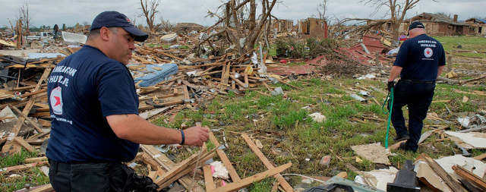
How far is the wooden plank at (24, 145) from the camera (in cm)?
463.5
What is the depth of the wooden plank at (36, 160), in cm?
423.0
